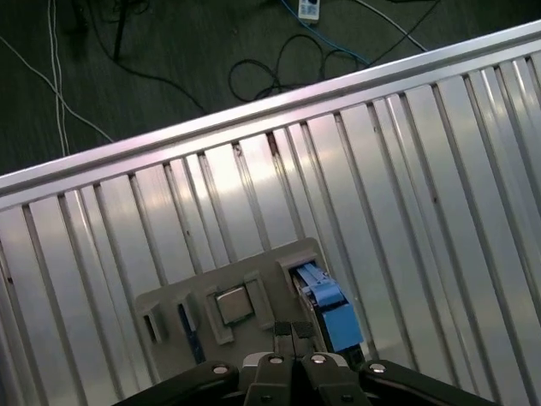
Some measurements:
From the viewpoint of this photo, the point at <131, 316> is 36.8 cm away.
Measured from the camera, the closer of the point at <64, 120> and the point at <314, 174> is the point at <314, 174>.
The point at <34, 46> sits 120.9 cm from the camera.
